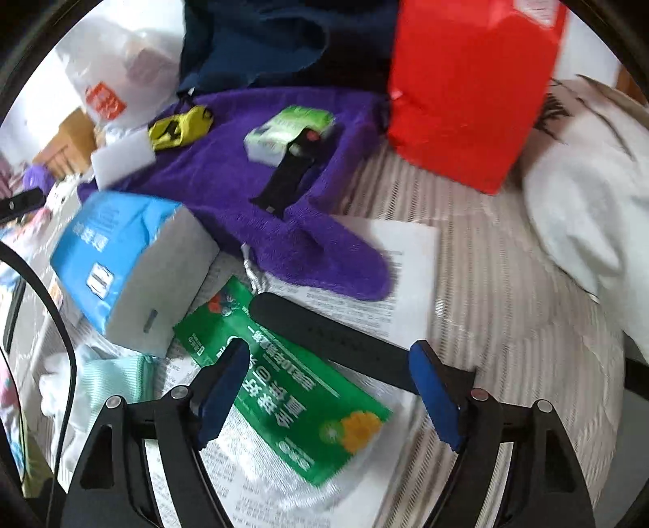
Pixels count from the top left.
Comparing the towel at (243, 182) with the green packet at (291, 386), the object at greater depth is the towel.
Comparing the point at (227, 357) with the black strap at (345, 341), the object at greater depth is the black strap at (345, 341).
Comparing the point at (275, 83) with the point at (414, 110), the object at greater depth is the point at (275, 83).
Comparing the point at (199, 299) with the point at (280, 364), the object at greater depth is the point at (199, 299).
